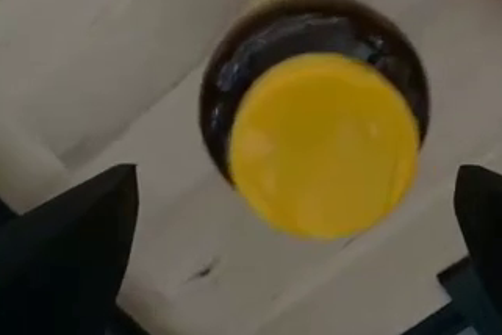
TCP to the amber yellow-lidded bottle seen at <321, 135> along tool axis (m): 0.015
